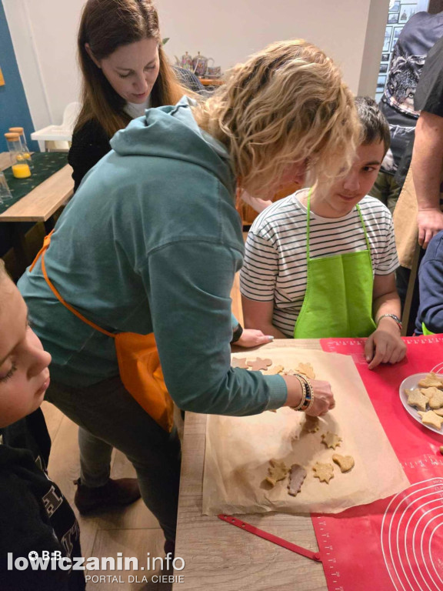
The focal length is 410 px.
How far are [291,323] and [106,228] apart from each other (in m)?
0.80

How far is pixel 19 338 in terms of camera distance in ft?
1.98

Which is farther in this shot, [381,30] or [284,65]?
[381,30]

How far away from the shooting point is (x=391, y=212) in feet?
7.04

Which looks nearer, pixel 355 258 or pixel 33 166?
pixel 355 258

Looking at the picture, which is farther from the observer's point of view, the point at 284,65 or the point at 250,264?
the point at 250,264

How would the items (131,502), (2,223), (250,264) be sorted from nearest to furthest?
(250,264)
(131,502)
(2,223)

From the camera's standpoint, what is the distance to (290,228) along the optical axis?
132cm

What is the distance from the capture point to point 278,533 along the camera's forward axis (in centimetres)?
73

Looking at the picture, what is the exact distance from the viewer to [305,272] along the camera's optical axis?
133 centimetres

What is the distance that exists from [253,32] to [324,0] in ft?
2.11

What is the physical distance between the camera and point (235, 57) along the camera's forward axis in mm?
3812

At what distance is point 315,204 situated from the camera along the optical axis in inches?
52.5

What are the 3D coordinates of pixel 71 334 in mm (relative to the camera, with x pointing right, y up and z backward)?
(-329, -85, -911)

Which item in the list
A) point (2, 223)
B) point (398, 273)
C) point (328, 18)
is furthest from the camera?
point (328, 18)

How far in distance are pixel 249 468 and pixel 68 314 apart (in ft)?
1.64

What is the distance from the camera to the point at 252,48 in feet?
12.5

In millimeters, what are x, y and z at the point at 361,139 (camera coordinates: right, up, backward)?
(386, 431, -1146)

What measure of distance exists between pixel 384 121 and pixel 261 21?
10.3 ft

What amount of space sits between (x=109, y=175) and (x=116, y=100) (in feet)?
3.24

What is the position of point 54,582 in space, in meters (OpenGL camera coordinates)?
(-0.25, -0.43, -0.63)

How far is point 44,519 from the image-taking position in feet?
2.19

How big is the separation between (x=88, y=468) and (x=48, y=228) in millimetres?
1938
